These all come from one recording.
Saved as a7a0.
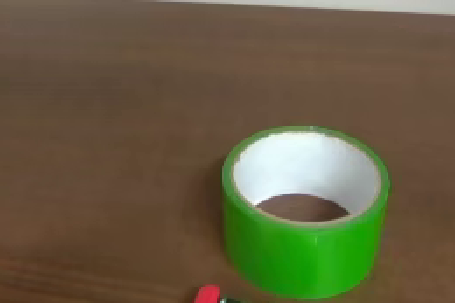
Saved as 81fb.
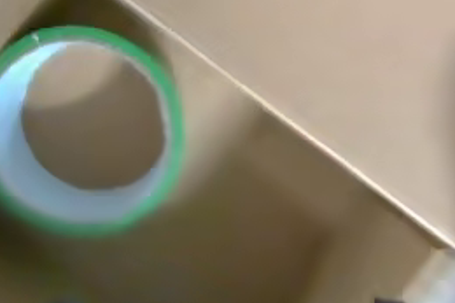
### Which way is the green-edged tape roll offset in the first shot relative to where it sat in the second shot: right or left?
Right.

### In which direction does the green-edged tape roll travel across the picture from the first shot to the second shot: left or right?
Left.

